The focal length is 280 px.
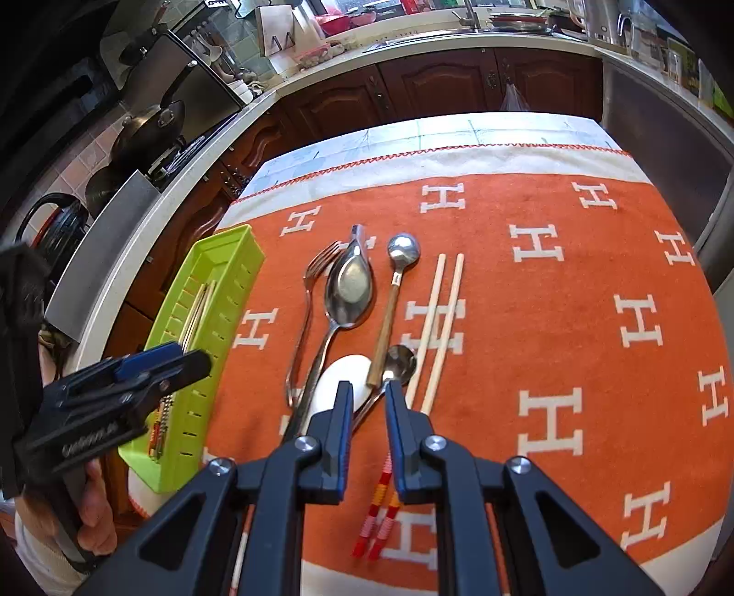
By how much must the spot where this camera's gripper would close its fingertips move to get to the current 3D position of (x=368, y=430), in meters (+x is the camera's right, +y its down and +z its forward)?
(-0.001, 0.042, 0.053)

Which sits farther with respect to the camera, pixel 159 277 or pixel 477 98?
pixel 477 98

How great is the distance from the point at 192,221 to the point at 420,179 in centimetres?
48.5

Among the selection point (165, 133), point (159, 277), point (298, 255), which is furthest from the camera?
point (165, 133)

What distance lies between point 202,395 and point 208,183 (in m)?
0.526

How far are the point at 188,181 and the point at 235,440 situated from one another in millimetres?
528

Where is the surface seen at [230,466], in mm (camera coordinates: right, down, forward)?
(-37, 41, 62)

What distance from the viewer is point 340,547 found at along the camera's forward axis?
0.469 ft

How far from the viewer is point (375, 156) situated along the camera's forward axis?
1.185ft

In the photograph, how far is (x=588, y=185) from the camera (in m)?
0.213

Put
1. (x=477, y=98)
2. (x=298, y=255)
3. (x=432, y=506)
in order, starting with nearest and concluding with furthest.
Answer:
(x=432, y=506)
(x=298, y=255)
(x=477, y=98)

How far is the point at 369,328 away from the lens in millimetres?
223

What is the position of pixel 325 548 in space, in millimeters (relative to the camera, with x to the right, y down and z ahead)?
(-30, 162, 145)

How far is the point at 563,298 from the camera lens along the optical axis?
0.176 meters

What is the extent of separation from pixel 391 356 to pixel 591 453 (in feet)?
0.516

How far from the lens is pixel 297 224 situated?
0.330 m

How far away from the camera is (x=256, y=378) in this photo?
23.7 centimetres

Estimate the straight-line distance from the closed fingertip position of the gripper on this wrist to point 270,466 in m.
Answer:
0.071

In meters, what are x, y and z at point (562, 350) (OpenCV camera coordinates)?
(0.134, 0.024, 0.160)

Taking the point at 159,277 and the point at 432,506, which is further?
the point at 159,277

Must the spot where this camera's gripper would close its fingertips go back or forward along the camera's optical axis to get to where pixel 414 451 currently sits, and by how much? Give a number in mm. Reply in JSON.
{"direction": "back", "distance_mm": 56}

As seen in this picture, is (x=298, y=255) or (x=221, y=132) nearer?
(x=298, y=255)

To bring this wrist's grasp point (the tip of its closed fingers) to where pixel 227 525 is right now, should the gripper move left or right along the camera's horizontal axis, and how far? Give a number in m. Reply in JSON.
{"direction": "left", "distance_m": 0.035}

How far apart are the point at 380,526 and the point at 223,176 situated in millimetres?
732

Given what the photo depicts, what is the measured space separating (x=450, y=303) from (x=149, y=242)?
0.506 meters

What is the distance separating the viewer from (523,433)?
146mm

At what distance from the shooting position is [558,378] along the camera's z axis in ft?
0.500
